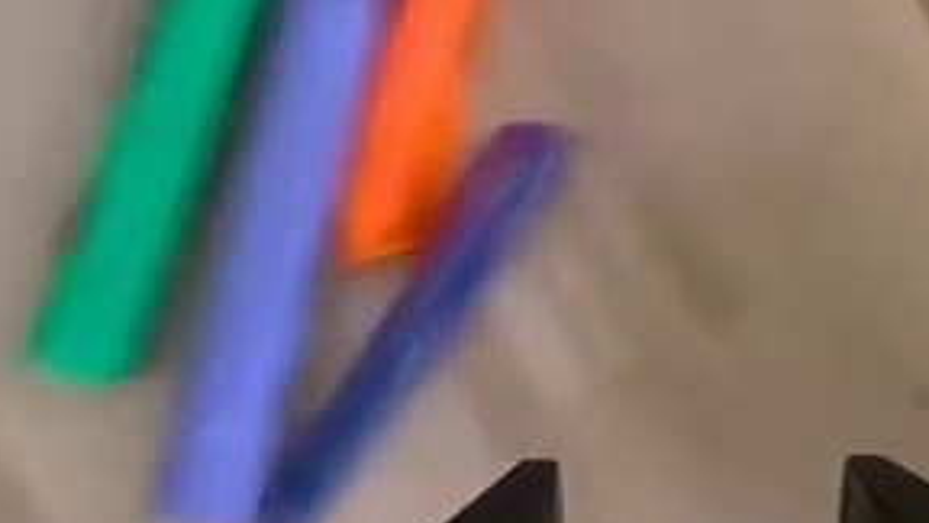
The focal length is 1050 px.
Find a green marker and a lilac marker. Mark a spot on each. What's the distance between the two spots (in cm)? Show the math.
Green marker: at (179, 75), depth: about 16.6 cm
Lilac marker: at (279, 175), depth: about 16.7 cm
Offset in the image plane: about 2.2 cm
Depth offset = 16.7 - 16.6 = 0.1 cm
Total distance = sqrt(offset in the image plane^2 + depth offset^2) = sqrt(2.2^2 + 0.1^2) = 2.2 cm
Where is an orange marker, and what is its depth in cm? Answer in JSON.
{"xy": [440, 11], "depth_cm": 16.8}
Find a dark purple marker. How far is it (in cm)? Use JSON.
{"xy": [417, 321], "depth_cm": 17.4}
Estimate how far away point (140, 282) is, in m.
0.17
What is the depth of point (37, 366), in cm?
19.3
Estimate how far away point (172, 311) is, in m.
0.19
